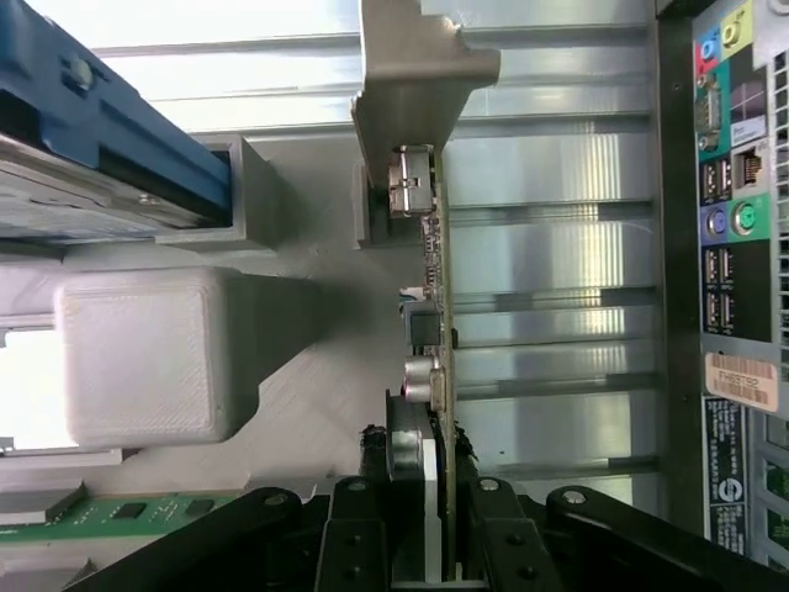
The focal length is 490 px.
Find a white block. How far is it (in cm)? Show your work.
Position in the image: (160, 339)
Opposite edges: (151, 270), (162, 444)
Size in pixels = sqrt((162 - 151)^2 + (444 - 270)^2) = 174 px
Real size ≈ 2.7 cm
Distance = focal length * real size / size in pixels = 490 * 2.7 / 174 = 7.6 cm
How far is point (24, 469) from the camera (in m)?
0.202
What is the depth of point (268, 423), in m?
0.215
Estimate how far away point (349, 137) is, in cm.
21.6
